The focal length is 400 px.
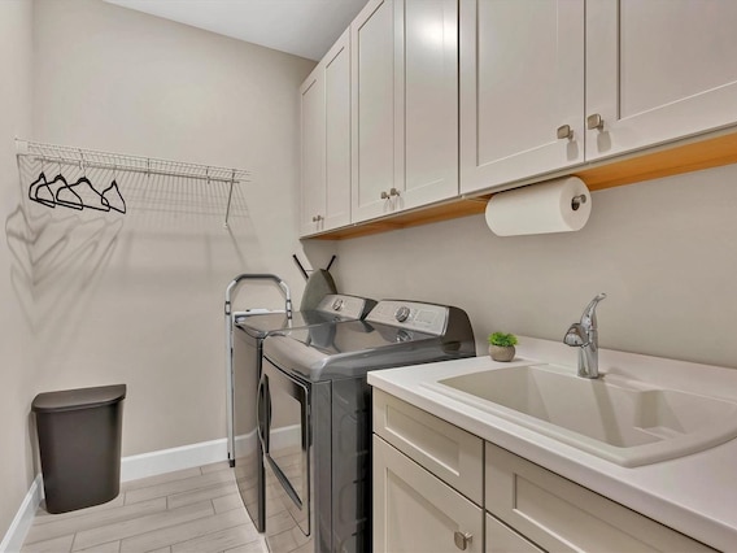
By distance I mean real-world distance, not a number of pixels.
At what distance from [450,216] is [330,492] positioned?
121cm

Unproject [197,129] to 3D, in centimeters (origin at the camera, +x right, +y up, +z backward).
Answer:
(-111, 96, -259)

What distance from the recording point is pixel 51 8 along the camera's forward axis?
223 centimetres

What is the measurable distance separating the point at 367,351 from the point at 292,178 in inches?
74.5

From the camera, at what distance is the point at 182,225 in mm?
2565

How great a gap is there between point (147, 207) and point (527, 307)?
2260mm

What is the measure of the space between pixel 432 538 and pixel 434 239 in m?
1.28

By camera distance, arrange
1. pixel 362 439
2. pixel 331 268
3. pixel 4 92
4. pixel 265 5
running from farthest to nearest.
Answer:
pixel 331 268, pixel 265 5, pixel 4 92, pixel 362 439

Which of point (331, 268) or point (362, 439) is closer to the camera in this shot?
point (362, 439)

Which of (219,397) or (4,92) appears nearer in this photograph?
(4,92)

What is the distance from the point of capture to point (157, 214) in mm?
2498

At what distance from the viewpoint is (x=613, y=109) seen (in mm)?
914

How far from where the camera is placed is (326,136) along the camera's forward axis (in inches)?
93.5

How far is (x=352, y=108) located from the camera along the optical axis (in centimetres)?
205

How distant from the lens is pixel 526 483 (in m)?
0.76

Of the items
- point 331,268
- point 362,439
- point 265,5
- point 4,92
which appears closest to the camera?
point 362,439

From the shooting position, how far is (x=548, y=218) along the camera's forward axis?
113 centimetres

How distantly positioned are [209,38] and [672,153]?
2.77 meters

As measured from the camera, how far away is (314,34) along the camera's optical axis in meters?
2.63

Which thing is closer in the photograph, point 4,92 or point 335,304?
point 4,92

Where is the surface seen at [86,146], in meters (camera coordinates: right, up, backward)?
(-1.62, 0.75, -2.30)

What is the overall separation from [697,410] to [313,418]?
3.34 ft

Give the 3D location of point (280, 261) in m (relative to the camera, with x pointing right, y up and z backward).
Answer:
(-0.63, 0.11, -2.86)
